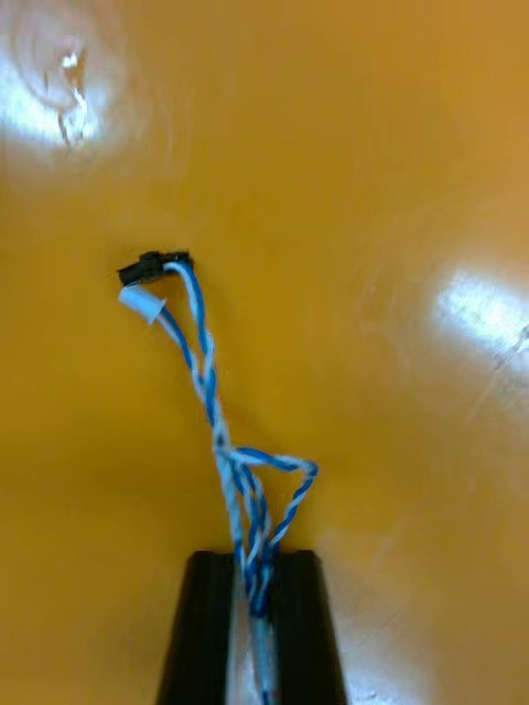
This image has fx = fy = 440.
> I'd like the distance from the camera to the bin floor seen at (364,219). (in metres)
I'd say 0.085 metres.
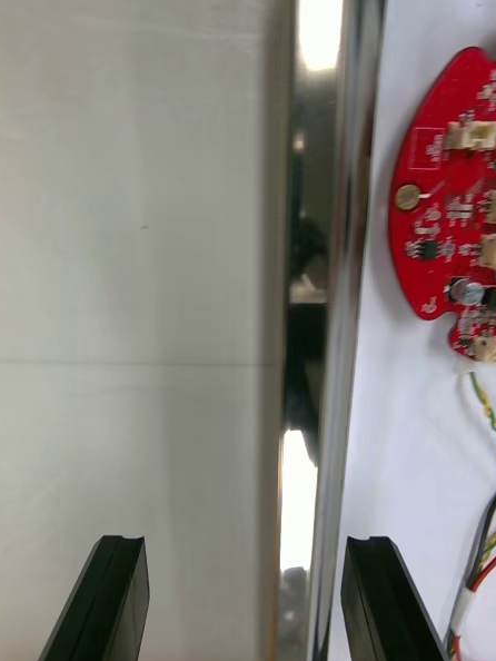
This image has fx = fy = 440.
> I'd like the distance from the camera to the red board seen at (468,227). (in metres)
I'd say 0.121 metres.
